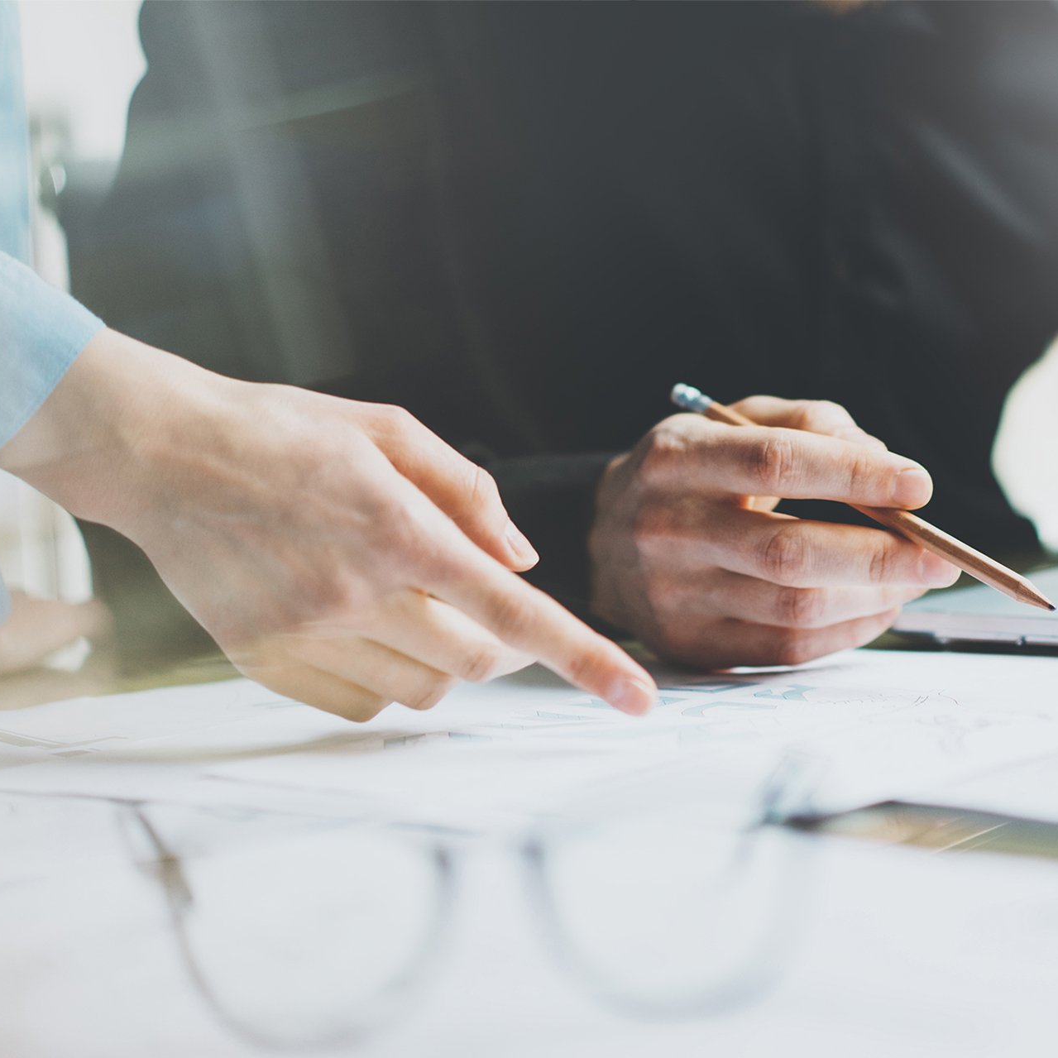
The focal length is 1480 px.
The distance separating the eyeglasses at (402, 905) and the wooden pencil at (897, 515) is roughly 25.3 centimetres.
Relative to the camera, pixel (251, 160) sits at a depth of 43.5 centimetres.
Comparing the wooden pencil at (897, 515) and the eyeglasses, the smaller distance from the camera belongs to the eyeglasses.
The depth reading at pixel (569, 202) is 67.5 centimetres.
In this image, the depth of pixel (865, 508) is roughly 49.7 centimetres.
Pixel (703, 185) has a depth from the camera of 76.6 centimetres.
